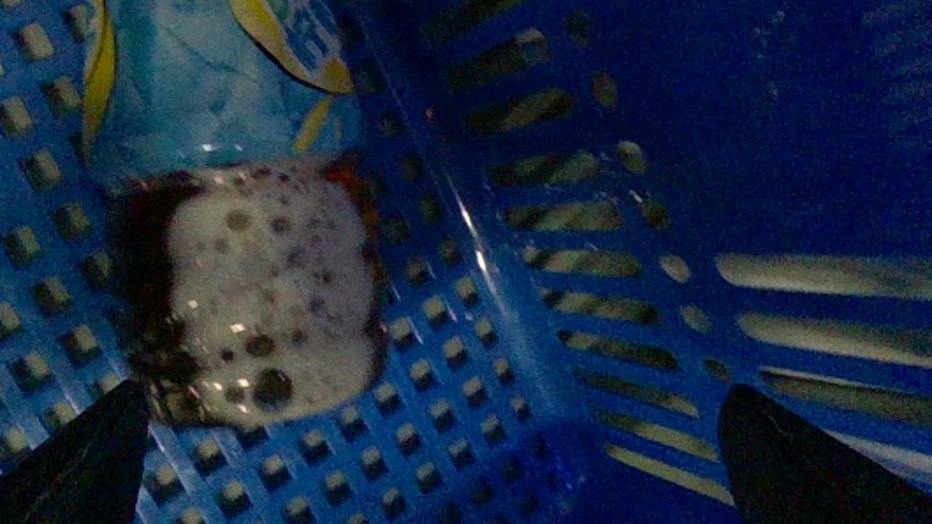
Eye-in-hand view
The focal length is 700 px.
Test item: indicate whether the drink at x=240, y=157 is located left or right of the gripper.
left
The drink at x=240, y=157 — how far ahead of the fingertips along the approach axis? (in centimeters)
about 5.2 cm
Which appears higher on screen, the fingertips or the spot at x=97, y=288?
the spot at x=97, y=288
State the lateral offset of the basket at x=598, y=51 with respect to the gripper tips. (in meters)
right by 0.041 m
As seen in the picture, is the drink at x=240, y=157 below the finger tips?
no
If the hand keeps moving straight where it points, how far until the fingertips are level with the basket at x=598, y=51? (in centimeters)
about 7.7 cm
